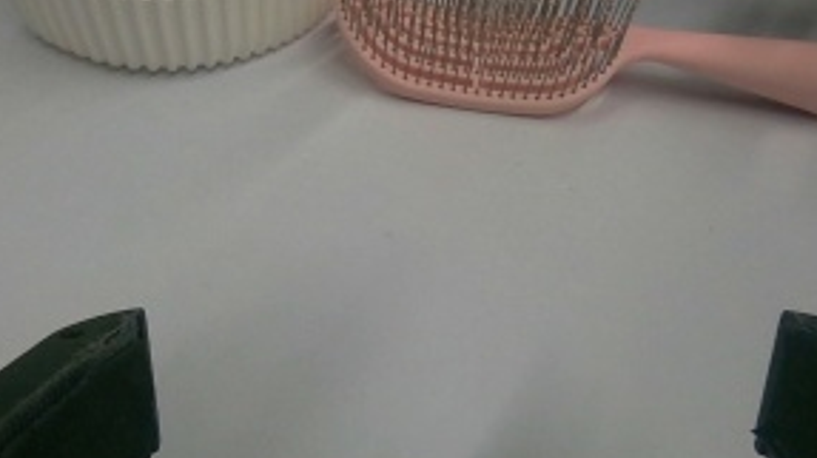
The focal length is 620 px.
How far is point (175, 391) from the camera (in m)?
0.16
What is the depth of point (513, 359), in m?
0.18
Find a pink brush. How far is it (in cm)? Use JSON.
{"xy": [513, 44], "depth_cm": 26.5}
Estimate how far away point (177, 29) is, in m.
0.22
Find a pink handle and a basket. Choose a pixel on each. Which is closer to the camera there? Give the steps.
Pink handle: pixel (809, 75), depth ~ 25.4 cm
Basket: pixel (146, 9), depth ~ 21.5 cm
Depths: 21.5 < 25.4
Closer: basket
